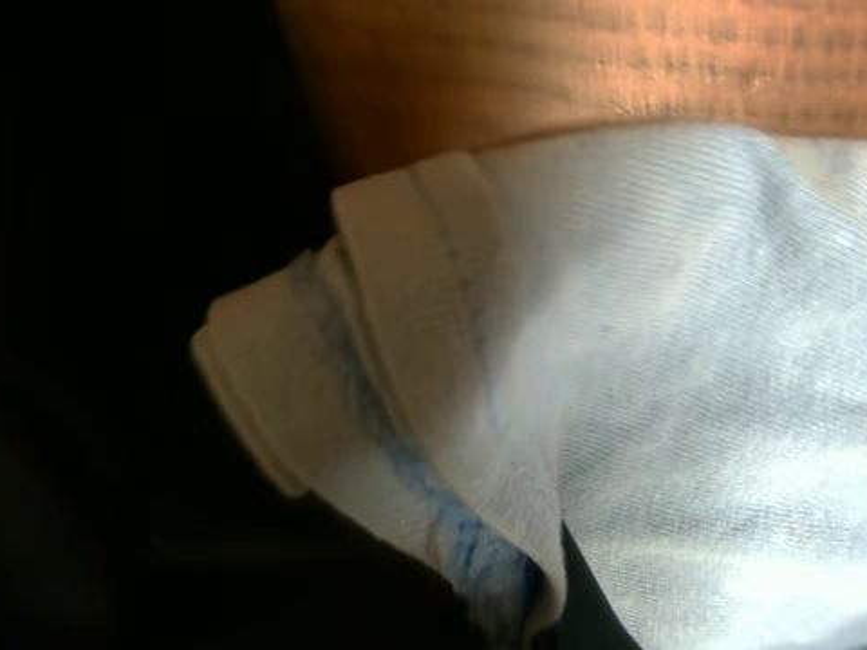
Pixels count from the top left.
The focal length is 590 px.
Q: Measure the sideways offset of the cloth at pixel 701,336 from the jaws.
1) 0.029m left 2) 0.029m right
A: 2)
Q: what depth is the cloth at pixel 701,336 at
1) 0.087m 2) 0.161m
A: 1)
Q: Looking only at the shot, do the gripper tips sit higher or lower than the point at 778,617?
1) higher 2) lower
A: 1)
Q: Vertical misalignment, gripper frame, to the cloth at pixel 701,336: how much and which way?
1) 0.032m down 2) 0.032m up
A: 2)
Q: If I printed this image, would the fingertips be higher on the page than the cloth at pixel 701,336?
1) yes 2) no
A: 2)
